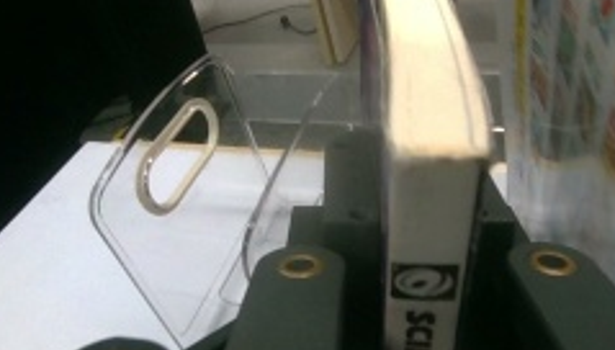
Question: Distance from camera to the point at (472, 29) minus distance to the point at (147, 60): what is it? I need it in mm. Roughly is fine. Just the number.
Answer: 272

Question: Distance from camera to the point at (83, 150) minus distance to the point at (523, 140): what is it? I need it in mm. Roughly is fine. Just the number.
Answer: 315

Question: Distance from camera to the point at (222, 122) minus distance to the point at (428, 317): what is it? I need it in mm. Roughly is fine. Just the number.
Answer: 309

